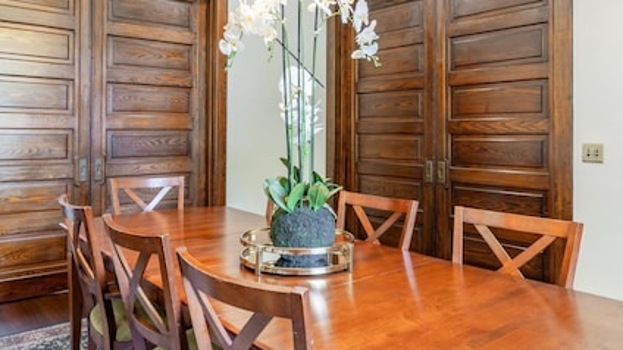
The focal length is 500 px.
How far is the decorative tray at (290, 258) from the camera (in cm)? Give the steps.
Opposite edges: (240, 250), (353, 254)
True size ≈ 37.2 cm
Apparent size = √((353 − 240)² + (254 − 250)²) = 113 px
Distance = focal length × true size / apparent size = 500 × 37.2 / 113 = 164.6 cm
